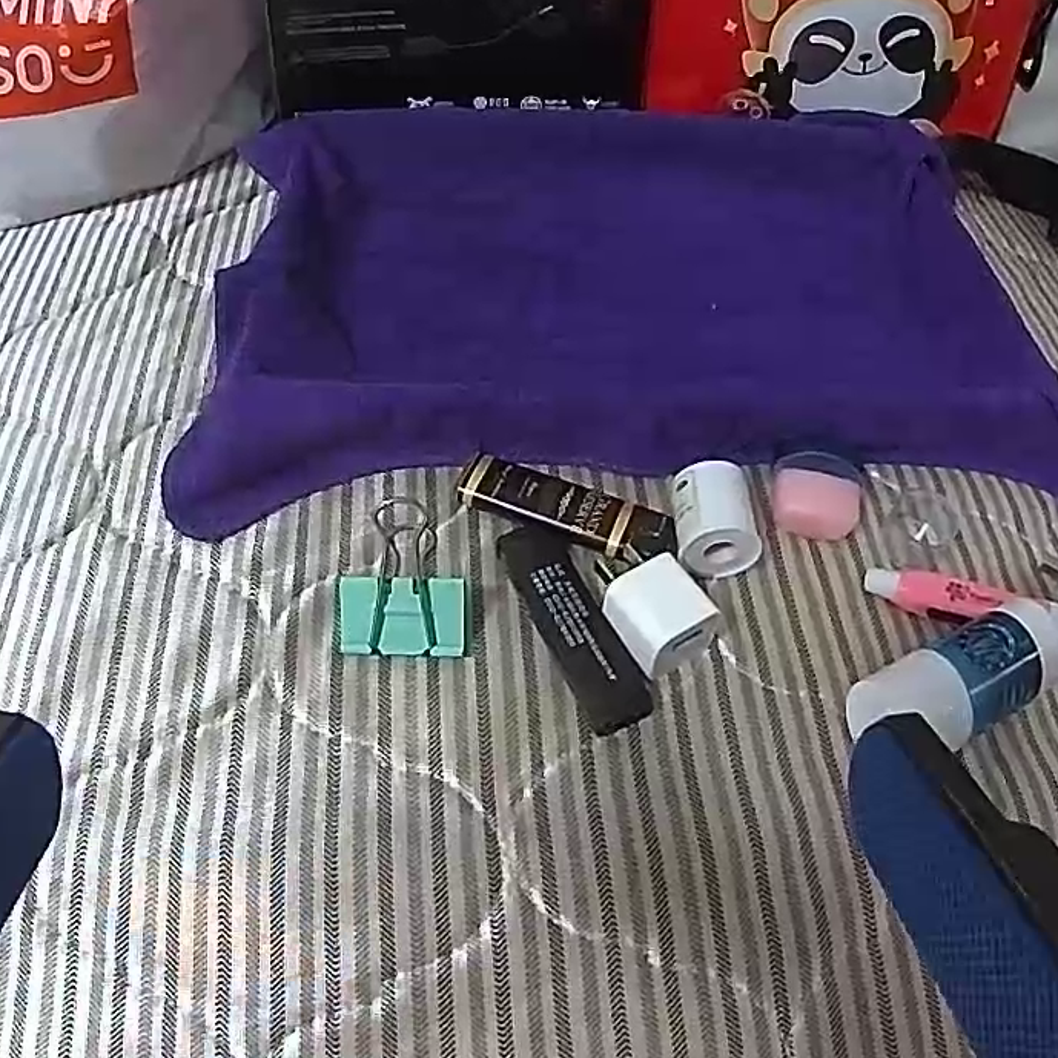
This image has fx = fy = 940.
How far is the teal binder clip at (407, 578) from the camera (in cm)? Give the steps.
Physical span ≈ 4.0 cm
Opposite edges: (340, 578), (461, 578)
Apparent span = 461 − 340 = 121 px
Depth = focal length × physical span / apparent span = 940 × 4.0 / 121 = 31.1 cm
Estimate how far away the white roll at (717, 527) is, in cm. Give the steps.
Physical span ≈ 4.1 cm
Opposite edges: (713, 462), (721, 578)
Apparent span = √((721 − 713)² + (578 − 462)²) = 116 px
Depth = focal length × physical span / apparent span = 940 × 4.1 / 116 = 33.2 cm
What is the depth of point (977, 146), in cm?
48.3
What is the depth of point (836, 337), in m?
0.40
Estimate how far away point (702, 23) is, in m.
0.45
